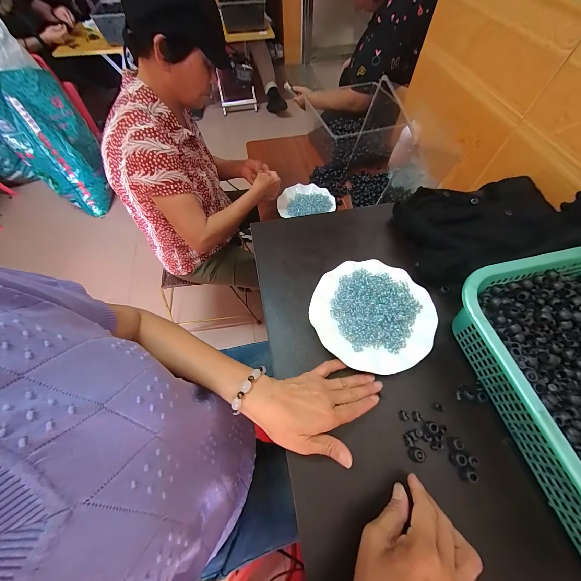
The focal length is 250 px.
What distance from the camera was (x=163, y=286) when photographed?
0.892 meters

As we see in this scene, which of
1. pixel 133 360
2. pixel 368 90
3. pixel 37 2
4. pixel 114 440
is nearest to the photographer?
pixel 114 440

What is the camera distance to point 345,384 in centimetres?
33.8

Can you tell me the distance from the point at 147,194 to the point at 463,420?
2.474 ft

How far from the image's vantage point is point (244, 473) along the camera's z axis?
0.376m

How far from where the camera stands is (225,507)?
0.300m

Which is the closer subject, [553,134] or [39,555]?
[39,555]

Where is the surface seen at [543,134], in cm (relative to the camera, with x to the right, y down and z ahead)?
(50.1, -30.9, 49.3)

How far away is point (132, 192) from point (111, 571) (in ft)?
2.258

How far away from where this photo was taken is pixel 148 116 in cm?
54.7

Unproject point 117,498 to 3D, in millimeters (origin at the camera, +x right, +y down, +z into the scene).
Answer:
(-119, 143, 172)

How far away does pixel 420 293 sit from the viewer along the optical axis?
1.308ft

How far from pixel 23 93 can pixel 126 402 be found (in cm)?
160.1

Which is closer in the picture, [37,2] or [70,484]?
[70,484]

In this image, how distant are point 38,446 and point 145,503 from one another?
0.082 metres

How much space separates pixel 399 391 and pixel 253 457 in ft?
0.814

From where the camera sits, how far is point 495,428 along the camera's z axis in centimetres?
32.3

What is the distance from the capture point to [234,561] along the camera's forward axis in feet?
1.253

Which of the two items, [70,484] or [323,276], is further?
[323,276]

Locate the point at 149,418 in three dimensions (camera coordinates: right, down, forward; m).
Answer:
(-0.115, 0.104, 0.203)

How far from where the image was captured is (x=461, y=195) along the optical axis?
46.9cm

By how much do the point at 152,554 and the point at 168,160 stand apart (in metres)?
0.635

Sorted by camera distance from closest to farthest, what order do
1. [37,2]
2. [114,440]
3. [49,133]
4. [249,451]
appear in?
[114,440] → [249,451] → [49,133] → [37,2]
